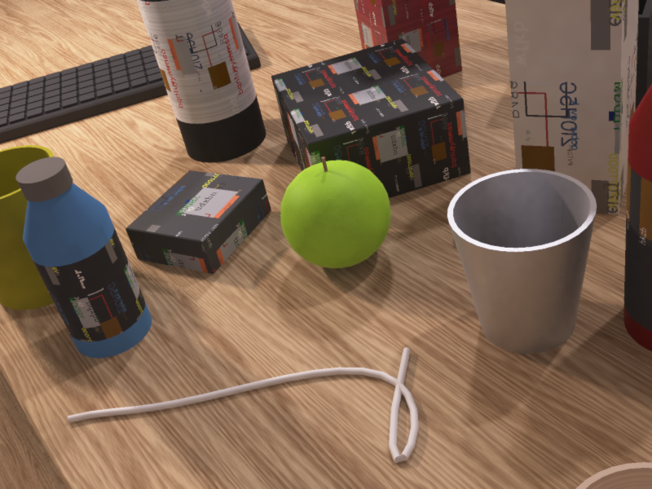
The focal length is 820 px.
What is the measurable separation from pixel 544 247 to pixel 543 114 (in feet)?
0.507

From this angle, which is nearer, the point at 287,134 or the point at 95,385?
the point at 95,385

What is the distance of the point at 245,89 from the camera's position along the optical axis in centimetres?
71.4

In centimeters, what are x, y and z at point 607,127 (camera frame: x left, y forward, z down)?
(-18.1, 52.4, -7.5)

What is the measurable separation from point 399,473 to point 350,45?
0.582m

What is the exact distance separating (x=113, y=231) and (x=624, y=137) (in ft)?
1.126

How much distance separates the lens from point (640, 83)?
0.649 meters

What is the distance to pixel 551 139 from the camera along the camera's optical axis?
1.789 feet

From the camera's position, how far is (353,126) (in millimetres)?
597

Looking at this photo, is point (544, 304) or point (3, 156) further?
point (3, 156)

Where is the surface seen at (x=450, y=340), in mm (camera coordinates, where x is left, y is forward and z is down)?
(-75, 492, 58)

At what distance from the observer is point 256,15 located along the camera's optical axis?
1.031 m

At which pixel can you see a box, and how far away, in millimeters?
(200, 221), 599 millimeters

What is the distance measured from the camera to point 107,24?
3.677ft

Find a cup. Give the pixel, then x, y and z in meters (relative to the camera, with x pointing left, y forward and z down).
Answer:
(530,279), at (-0.107, 0.427, 0.018)

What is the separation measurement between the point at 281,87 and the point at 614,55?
28.0 cm

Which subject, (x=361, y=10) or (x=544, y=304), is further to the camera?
(x=361, y=10)

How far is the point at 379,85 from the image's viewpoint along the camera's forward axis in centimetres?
64.5

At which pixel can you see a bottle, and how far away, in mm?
(81, 262), 498 mm

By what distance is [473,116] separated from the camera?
71.1 cm
